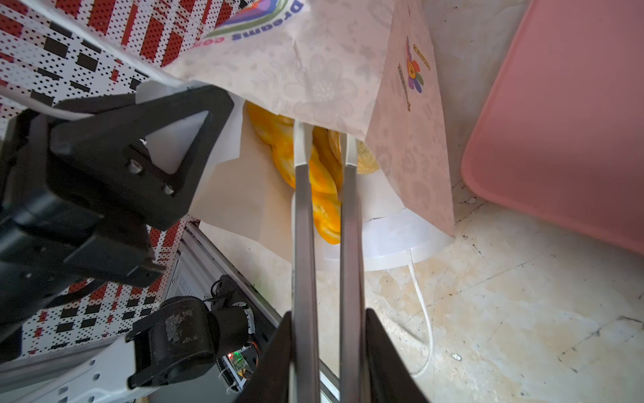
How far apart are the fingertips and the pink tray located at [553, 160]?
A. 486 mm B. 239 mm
B
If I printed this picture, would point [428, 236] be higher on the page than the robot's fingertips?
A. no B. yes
B
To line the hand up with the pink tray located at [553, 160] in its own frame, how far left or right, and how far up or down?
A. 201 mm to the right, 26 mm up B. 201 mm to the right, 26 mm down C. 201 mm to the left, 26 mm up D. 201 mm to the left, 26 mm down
A
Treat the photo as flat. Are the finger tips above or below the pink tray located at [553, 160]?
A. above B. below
B
